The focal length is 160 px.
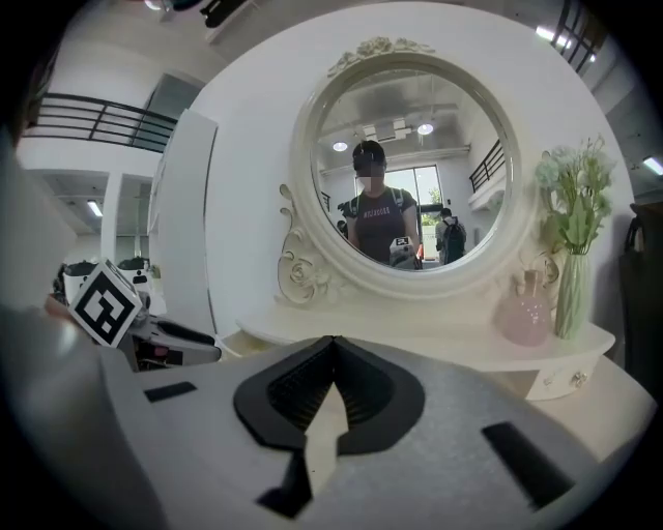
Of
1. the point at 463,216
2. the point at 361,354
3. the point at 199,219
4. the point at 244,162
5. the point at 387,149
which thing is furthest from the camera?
the point at 199,219

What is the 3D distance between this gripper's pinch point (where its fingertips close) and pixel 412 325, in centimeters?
23.2

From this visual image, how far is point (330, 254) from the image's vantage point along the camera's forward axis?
0.319 m

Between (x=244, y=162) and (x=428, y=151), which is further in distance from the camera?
(x=244, y=162)

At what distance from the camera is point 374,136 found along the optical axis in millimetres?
309

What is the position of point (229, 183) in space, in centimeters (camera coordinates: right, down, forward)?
(-46.7, -33.8, 57.9)

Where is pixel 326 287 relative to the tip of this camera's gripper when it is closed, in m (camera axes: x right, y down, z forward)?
(-0.009, 0.010, 0.239)

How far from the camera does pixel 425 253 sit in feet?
0.909

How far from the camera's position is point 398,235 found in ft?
0.981

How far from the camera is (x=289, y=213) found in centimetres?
37.0

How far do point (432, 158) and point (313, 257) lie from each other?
0.341 metres

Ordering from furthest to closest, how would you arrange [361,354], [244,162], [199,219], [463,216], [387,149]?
[199,219] > [244,162] > [387,149] > [463,216] > [361,354]

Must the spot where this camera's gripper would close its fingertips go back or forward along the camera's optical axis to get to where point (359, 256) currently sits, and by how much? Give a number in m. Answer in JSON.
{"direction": "forward", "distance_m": 0.195}

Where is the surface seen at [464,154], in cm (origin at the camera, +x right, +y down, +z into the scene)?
(27.5, -22.1, 23.3)

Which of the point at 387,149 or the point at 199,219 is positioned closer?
the point at 387,149

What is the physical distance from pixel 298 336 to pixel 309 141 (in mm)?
451

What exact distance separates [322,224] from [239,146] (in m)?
0.626

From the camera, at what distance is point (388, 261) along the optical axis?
0.983ft

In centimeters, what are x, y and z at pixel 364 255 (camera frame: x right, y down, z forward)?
(6.1, -0.9, 31.3)

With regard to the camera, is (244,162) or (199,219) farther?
(199,219)

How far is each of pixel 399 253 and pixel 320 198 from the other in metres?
0.214

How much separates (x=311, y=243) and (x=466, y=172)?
1.225 ft

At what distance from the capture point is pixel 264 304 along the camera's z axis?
0.499 m

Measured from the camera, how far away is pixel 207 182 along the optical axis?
70.4 cm

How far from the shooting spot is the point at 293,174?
0.351m

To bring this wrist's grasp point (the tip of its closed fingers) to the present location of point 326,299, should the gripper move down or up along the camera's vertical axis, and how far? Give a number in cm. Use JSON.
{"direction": "down", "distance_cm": 3.9}

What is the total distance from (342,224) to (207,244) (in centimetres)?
78.8
